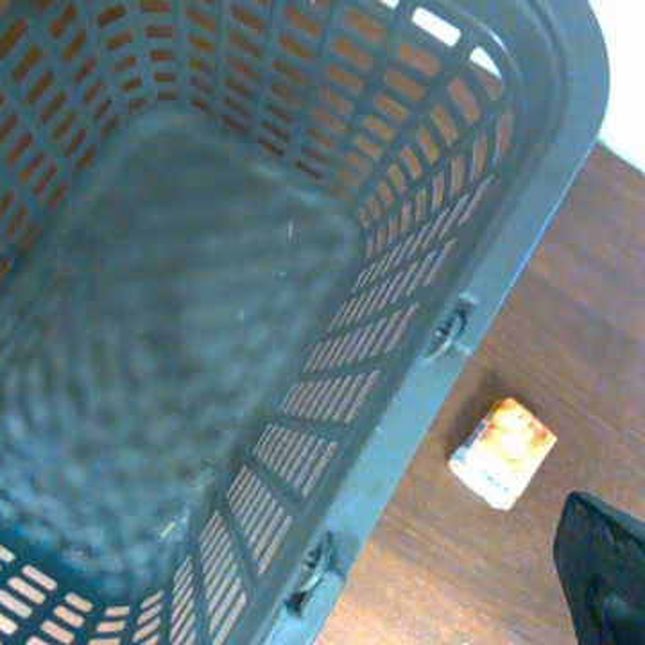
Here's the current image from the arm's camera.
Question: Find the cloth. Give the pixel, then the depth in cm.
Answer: Not visible

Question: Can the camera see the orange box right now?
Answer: Yes

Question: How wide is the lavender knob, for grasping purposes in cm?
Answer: Lavender knob not visible

